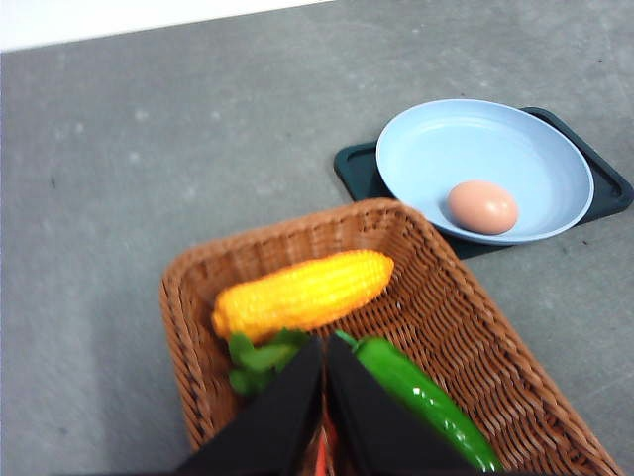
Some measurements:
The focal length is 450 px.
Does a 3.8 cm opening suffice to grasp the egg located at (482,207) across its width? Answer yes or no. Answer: no
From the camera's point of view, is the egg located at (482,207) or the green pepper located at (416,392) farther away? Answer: the egg
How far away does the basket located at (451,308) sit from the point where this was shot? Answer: ~31.4 cm
